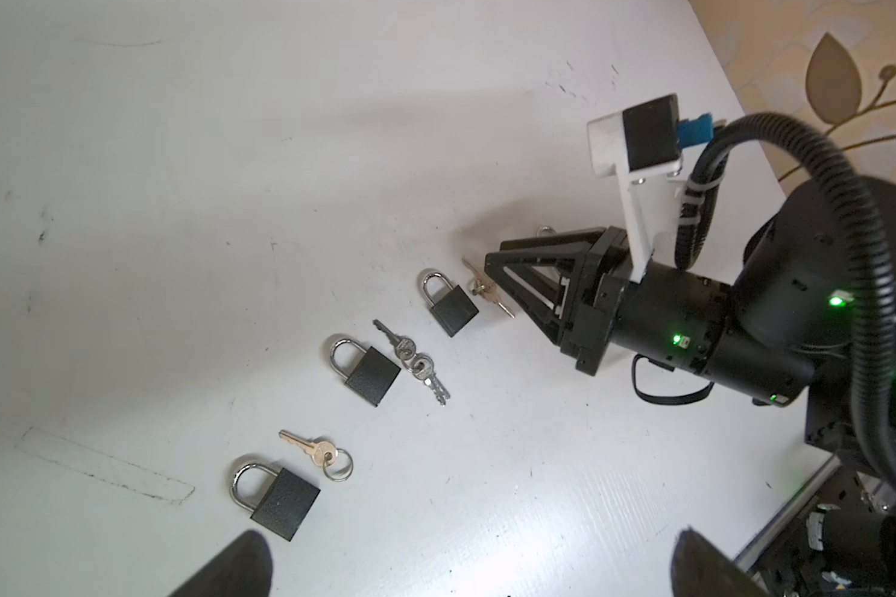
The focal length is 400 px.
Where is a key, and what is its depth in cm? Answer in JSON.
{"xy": [420, 363], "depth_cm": 31.4}
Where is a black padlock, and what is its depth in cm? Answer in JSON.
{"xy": [279, 512], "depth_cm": 24.9}
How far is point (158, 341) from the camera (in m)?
0.257
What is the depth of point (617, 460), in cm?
36.3
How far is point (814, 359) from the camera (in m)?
0.215
